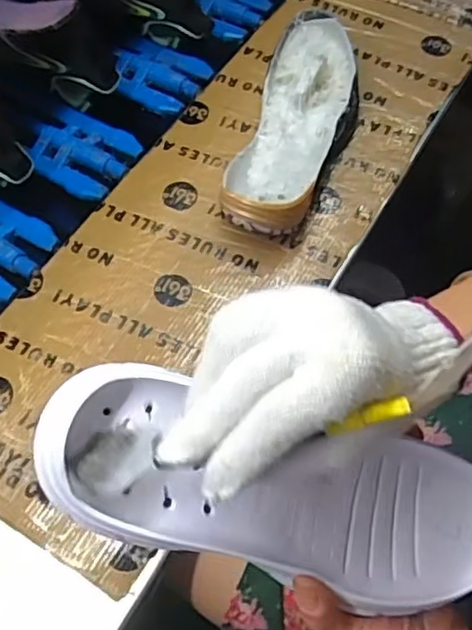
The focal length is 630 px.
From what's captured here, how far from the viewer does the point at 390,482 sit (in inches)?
15.23

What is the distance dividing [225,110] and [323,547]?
0.447 metres

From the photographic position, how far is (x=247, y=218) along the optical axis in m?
0.526

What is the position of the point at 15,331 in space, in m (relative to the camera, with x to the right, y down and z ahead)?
(-0.188, 0.012, 0.544)

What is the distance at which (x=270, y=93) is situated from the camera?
24.06 inches

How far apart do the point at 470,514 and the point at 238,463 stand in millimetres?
189

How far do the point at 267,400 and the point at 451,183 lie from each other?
1089mm

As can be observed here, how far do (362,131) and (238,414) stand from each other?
17.40 inches

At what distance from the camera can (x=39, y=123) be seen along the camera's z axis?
68.8 cm

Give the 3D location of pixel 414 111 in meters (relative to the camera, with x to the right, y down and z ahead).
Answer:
(0.189, -0.216, 0.640)

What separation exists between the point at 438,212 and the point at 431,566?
1.009 m

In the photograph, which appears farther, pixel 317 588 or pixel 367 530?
pixel 367 530

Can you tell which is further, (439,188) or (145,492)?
(439,188)

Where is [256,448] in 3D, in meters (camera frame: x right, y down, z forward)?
(0.009, 0.055, 0.270)

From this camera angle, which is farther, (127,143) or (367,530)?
(127,143)

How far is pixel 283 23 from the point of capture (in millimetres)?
688

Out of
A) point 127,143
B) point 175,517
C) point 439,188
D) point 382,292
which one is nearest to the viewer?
point 175,517

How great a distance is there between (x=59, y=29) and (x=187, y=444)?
1.643 feet

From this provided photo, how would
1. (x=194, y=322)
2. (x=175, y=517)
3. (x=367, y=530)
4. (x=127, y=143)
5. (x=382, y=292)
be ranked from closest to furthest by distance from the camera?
(x=175, y=517), (x=367, y=530), (x=194, y=322), (x=127, y=143), (x=382, y=292)

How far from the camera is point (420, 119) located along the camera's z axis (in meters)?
0.635

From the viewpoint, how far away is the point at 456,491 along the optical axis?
0.393 m

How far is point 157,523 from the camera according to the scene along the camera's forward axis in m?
0.327

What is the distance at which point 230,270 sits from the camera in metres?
0.567
